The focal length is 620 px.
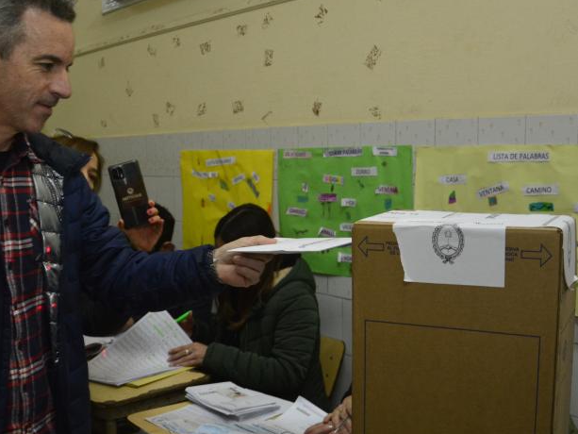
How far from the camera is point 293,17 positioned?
2632mm

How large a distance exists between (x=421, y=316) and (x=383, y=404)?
176 millimetres

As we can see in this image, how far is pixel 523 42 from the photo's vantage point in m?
2.00

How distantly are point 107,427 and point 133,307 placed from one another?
675 mm

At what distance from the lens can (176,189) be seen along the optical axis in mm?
3321

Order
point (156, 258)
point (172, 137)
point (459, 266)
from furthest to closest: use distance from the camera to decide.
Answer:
point (172, 137) > point (156, 258) > point (459, 266)

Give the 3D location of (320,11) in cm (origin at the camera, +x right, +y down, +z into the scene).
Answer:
(12, -83, 253)

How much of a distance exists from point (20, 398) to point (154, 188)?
234 cm

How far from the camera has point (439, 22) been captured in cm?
217

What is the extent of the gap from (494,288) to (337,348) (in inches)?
60.8

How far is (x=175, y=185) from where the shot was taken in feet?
10.9

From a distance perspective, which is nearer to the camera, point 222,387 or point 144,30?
point 222,387

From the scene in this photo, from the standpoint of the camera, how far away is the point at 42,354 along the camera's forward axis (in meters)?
1.24

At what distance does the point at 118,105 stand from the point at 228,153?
108 centimetres

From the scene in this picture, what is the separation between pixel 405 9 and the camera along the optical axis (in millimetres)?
2252

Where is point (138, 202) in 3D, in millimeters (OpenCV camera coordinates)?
(-570, -55, 2303)

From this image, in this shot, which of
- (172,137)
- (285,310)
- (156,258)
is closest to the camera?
(156,258)

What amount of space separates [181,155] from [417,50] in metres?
1.45

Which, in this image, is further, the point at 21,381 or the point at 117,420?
the point at 117,420

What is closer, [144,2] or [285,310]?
[285,310]

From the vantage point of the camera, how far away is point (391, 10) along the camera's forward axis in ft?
7.52

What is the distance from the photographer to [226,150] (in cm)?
298

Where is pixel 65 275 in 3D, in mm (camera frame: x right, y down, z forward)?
(-467, 122, 1262)
